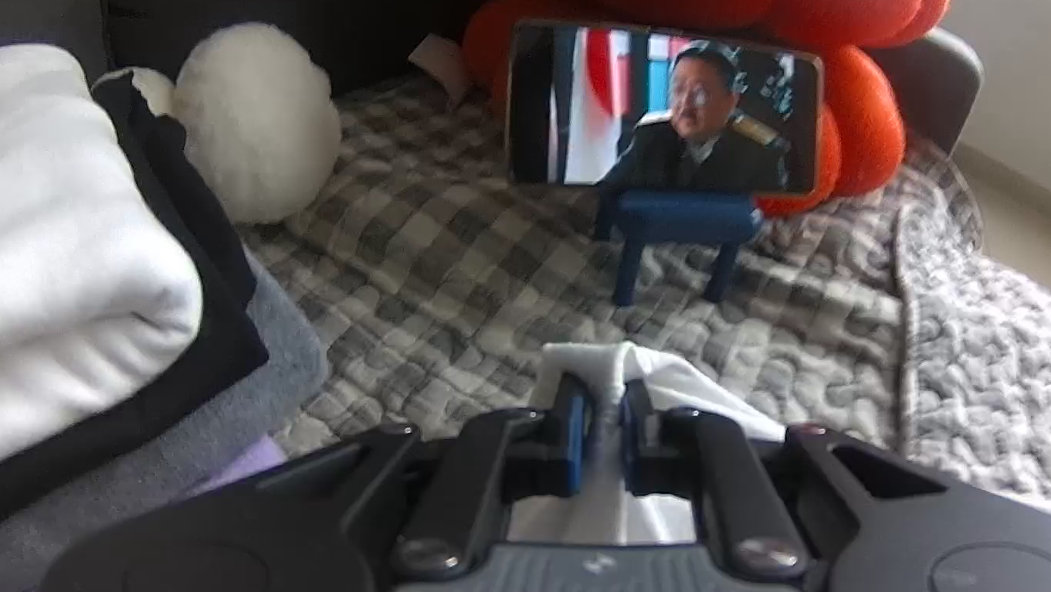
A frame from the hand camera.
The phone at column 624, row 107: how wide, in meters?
approx. 0.079 m
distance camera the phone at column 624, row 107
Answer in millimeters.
approx. 262 mm
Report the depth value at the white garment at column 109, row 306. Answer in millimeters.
approx. 90 mm
